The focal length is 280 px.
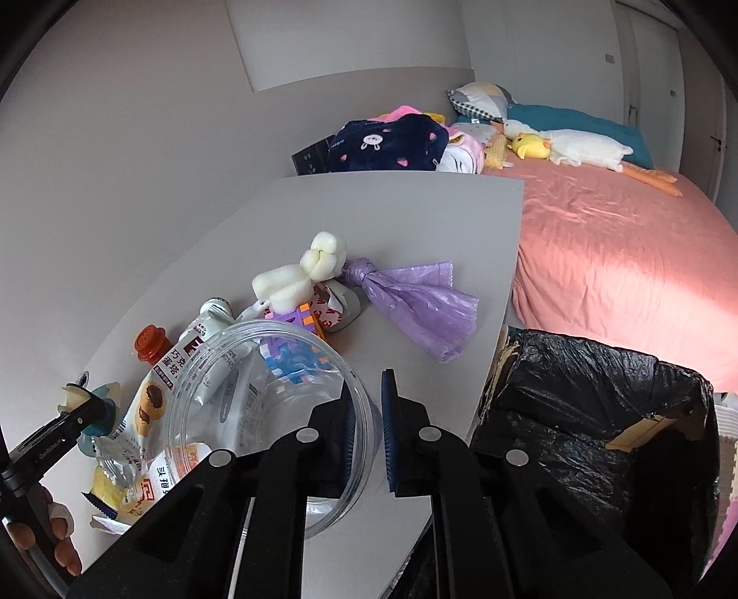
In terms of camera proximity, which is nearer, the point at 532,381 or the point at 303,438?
the point at 303,438

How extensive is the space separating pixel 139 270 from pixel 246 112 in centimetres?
36.4

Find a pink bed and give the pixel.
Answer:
(623, 254)

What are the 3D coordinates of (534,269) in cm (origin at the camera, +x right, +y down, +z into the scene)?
(46.8, -11.6, 70.1)

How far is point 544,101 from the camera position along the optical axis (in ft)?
5.526

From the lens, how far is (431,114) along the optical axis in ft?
2.615

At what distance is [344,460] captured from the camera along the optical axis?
2.85 inches

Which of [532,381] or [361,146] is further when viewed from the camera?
[361,146]

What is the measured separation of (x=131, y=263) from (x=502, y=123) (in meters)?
1.834

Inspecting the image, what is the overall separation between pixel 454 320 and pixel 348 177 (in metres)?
0.376

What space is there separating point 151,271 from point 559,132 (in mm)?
1748

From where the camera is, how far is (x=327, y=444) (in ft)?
0.247

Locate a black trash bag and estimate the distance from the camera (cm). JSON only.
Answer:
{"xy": [600, 415], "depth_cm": 26.8}

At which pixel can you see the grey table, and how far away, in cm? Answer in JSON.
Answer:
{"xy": [406, 217], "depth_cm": 31.5}

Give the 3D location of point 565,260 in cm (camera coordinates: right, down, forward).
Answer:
(54.5, -13.9, 64.0)

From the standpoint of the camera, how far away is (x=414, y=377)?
0.177 m

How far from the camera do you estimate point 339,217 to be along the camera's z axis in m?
0.348

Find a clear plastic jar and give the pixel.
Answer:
(258,369)

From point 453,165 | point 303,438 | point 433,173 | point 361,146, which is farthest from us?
point 453,165

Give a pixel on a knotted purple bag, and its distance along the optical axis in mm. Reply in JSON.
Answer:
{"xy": [415, 300], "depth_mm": 194}

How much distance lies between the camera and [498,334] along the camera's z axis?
18.4 centimetres

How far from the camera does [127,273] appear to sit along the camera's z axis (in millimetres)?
327
